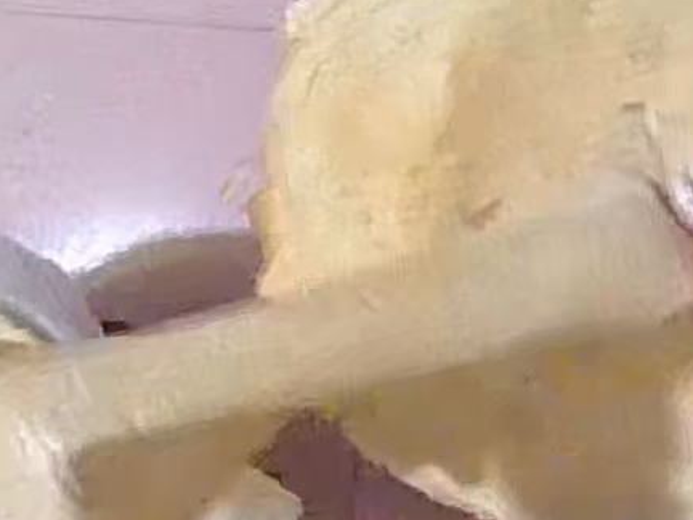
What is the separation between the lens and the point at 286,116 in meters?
0.751

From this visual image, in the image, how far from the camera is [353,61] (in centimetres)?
72.3

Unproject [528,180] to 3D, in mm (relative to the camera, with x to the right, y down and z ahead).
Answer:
(120, -53, 726)

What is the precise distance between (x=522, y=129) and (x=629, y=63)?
8.3cm

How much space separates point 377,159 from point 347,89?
0.050 meters

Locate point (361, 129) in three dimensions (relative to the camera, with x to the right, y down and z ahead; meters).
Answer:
(0.010, -0.084, 0.722)

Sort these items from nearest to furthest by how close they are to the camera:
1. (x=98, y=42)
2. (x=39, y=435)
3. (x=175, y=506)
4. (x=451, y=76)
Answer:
1. (x=39, y=435)
2. (x=175, y=506)
3. (x=451, y=76)
4. (x=98, y=42)

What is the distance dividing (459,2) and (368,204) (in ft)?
0.466

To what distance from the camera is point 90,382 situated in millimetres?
316

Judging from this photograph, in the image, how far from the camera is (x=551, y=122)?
0.721 metres

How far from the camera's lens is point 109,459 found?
323 millimetres

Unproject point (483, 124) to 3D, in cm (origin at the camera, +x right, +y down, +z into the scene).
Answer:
(8.9, -8.9, 72.1)

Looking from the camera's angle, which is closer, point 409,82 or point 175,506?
point 175,506

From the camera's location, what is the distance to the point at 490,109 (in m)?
0.719

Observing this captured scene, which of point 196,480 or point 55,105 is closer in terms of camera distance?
point 196,480

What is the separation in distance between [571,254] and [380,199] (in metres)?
0.132

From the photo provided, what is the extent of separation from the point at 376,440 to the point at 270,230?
6.16 inches

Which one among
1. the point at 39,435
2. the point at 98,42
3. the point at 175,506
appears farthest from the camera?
the point at 98,42

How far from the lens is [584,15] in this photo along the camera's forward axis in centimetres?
70.3

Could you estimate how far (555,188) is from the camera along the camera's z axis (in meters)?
0.725

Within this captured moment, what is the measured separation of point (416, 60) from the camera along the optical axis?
712mm

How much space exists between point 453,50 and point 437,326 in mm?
179

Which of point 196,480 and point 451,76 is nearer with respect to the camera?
point 196,480
